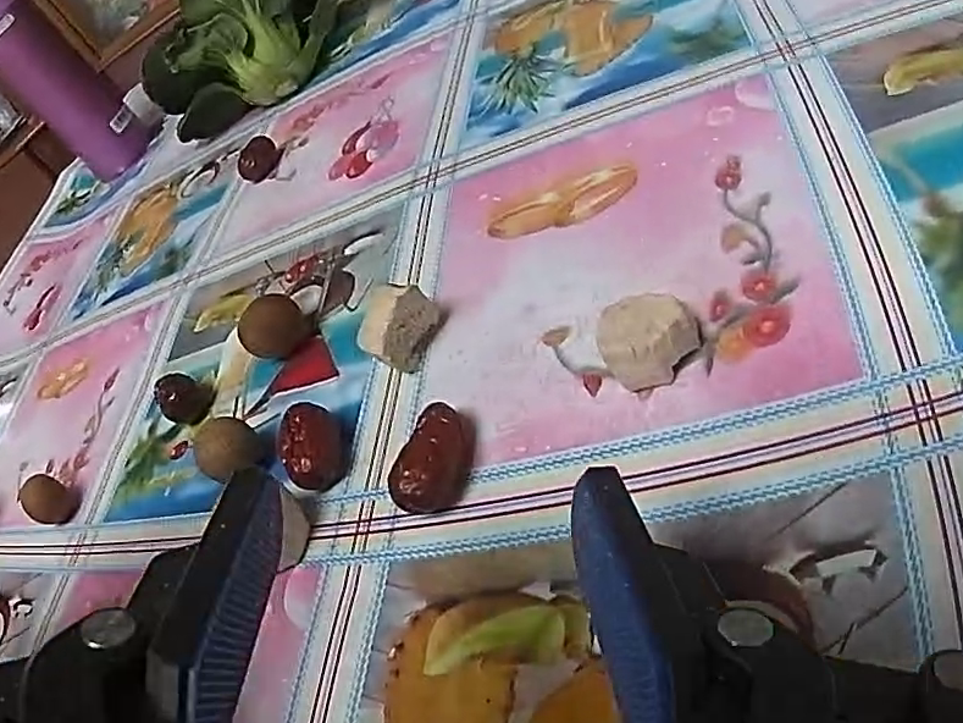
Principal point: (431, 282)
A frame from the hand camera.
Camera-frame coordinates of the longan (x right, y up, z forward), in centimetres?

(-6.3, -4.9, 22.9)

How many centimetres is the red date from the camera along each axis? The axes are x right, y up, z forward; give signed x, y, z.

(0.1, -4.2, 18.6)

